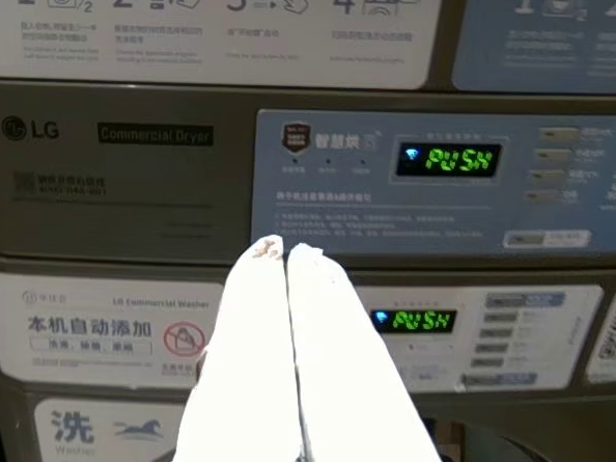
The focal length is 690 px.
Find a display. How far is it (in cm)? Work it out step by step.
Position in the image: (426, 159)
Endpoints: (398, 160), (498, 160)
Size in the image = 498 - 398 = 100 px
Actual size ≈ 6.9 cm
Distance = focal length × actual size / size in the image = 690 × 6.9 / 100 = 47.6 cm
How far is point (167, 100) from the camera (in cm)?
44.4
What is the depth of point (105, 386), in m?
0.583
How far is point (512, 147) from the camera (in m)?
0.466
